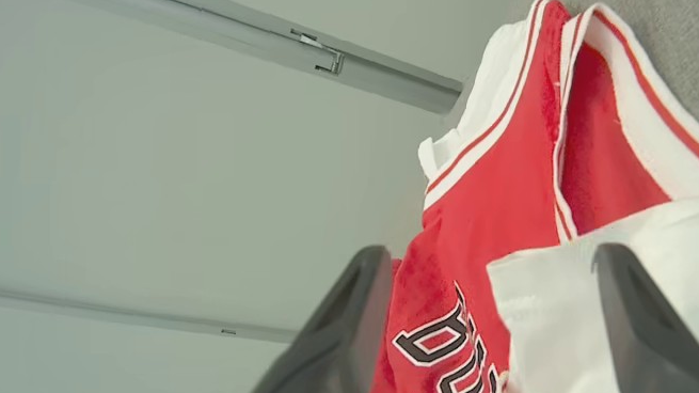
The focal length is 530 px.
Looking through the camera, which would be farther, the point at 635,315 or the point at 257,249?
the point at 257,249

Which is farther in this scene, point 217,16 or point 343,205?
point 343,205

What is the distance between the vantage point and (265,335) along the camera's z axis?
48.40 inches

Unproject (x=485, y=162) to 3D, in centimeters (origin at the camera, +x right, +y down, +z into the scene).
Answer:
(7.2, -1.8, 27.6)

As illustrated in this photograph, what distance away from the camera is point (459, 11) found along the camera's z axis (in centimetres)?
61.3

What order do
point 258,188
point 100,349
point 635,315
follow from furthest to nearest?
point 100,349 > point 258,188 > point 635,315

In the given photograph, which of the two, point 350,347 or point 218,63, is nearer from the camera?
point 350,347

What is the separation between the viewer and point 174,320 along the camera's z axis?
118.8 centimetres

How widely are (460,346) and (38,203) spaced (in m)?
0.828

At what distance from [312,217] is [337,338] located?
81.9cm

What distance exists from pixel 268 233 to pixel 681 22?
32.48 inches

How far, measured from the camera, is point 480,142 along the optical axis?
28.9 cm

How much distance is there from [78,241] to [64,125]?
0.260 metres

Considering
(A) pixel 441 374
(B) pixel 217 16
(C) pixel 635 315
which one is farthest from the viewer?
(B) pixel 217 16

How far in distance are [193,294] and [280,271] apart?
0.188 m

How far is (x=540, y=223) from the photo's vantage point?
0.696ft

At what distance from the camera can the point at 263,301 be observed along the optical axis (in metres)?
1.116

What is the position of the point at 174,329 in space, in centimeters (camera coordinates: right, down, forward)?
(-35.9, 28.2, 121.0)

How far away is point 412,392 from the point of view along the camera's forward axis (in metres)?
0.278

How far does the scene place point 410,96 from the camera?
27.87 inches

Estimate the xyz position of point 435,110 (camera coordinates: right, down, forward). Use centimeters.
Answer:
(11.9, -11.8, 72.3)

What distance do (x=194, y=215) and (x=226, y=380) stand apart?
45.4 centimetres

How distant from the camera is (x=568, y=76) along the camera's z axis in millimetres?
195
